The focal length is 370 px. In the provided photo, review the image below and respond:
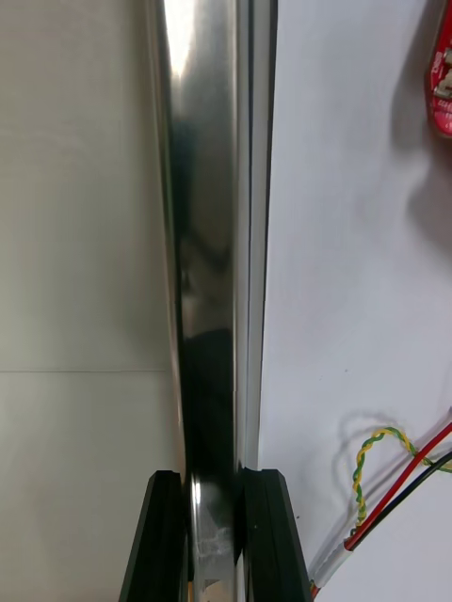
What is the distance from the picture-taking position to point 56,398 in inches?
4.94

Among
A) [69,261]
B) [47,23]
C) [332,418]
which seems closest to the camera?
[47,23]

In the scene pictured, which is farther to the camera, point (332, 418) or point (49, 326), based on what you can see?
point (332, 418)

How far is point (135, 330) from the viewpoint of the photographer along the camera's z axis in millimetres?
118

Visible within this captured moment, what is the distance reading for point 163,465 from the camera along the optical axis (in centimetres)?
14.0

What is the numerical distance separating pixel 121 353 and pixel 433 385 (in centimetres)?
11.1

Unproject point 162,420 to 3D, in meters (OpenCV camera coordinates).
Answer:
(-0.020, 0.043, 0.132)

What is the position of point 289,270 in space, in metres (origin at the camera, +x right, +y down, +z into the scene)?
(0.022, -0.009, 0.113)

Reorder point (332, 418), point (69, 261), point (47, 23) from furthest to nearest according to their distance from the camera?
point (332, 418) > point (69, 261) > point (47, 23)

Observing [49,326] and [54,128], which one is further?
[49,326]

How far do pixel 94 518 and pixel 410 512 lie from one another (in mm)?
134

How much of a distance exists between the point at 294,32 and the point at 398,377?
11.2cm

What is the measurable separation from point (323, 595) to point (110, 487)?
12.4cm

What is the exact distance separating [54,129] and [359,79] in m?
0.079

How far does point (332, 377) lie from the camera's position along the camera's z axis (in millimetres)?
130

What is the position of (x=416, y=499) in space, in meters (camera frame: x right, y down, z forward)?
(0.085, 0.084, 0.156)

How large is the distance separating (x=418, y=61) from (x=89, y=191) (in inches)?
3.61

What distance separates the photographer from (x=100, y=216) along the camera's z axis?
103mm

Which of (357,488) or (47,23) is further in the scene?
(357,488)

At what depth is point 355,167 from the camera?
10.2 centimetres

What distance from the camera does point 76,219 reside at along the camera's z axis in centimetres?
10.3

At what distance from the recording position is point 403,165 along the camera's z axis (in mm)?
103

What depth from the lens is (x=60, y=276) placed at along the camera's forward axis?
10.9 centimetres
